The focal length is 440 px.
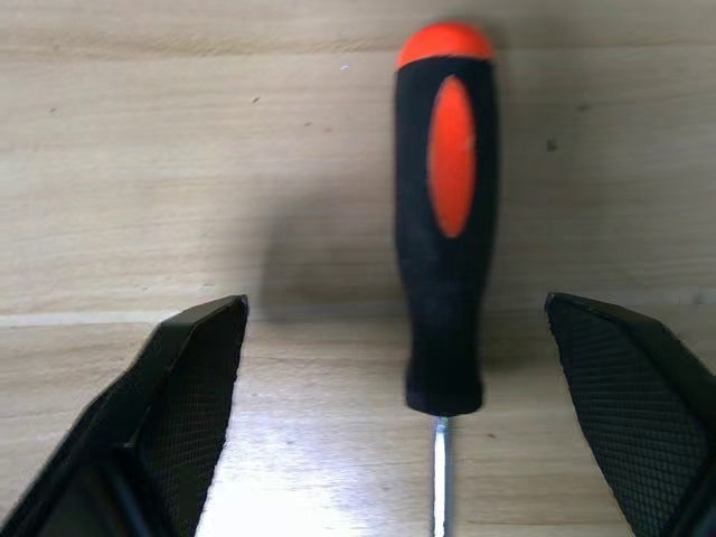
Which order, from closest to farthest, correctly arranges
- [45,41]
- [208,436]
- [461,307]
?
[208,436]
[461,307]
[45,41]

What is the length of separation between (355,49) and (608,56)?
0.07 m

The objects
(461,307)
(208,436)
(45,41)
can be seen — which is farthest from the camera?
(45,41)

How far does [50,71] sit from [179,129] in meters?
0.04

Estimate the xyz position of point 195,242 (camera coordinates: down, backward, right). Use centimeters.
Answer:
(-0.8, -11.6, -4.2)

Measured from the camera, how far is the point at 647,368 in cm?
6.7

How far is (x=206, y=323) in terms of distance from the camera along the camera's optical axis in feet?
0.26

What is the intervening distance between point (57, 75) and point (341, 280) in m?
0.10

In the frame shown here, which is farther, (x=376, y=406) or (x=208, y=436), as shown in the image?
(x=376, y=406)

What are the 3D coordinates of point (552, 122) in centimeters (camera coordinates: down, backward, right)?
(-3.9, -11.5, 5.2)

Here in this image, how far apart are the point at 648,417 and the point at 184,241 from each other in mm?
107

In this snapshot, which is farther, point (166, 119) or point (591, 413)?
point (166, 119)

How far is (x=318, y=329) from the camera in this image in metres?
0.11

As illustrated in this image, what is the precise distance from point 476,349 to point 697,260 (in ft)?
0.23

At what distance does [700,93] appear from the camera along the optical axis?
116 mm

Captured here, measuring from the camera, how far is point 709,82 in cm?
11.6

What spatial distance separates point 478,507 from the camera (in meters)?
0.11

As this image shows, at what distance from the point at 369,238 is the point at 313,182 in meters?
0.02

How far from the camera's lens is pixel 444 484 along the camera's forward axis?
0.375 ft

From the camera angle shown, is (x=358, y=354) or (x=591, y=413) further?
(x=358, y=354)

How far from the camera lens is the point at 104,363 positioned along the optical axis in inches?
4.60

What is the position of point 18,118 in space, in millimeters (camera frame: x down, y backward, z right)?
(-42, -118, -91)

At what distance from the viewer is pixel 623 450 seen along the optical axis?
2.84 inches
